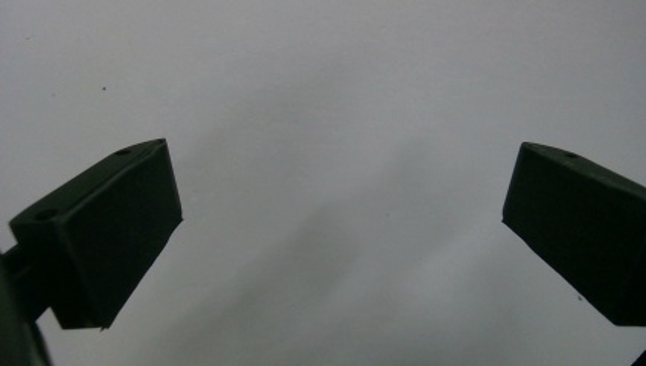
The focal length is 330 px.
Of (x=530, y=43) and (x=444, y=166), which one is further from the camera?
(x=530, y=43)

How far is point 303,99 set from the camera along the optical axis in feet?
0.571

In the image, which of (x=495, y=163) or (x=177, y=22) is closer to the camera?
(x=495, y=163)

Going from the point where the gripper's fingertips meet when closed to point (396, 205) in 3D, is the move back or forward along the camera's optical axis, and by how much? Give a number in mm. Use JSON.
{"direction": "forward", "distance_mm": 44}

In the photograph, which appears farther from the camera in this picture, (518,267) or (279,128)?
(279,128)

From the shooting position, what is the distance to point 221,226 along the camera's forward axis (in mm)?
151

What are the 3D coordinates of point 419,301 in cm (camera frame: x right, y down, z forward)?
(4.0, 4.9, 13.6)

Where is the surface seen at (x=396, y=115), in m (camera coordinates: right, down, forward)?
(0.038, -0.035, 0.169)

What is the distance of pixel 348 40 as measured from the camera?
18.8cm

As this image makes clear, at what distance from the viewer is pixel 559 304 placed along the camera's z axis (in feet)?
0.440

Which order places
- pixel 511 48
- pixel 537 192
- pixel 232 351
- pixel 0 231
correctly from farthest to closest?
pixel 511 48, pixel 0 231, pixel 232 351, pixel 537 192

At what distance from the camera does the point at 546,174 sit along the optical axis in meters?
0.079

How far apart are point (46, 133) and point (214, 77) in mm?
91

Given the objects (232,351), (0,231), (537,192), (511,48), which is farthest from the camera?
(511,48)

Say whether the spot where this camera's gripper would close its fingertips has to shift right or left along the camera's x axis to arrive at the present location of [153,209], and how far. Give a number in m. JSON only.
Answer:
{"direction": "left", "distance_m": 0.045}

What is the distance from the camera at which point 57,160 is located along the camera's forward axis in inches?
6.53

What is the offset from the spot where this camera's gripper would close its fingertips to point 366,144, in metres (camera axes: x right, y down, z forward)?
(0.017, -0.015, 0.056)

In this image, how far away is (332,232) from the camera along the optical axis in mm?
148

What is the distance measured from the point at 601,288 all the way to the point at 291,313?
0.104m

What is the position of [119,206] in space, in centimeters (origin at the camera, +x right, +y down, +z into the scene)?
(-4.1, 0.5, 6.6)

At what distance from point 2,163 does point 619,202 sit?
242 mm

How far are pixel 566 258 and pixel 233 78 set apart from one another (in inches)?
6.55

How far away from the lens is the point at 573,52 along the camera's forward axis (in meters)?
0.179

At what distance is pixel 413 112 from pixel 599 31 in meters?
0.119

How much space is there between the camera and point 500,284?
13.8 cm

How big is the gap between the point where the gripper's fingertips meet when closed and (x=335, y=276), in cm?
5.6

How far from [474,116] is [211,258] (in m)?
0.144
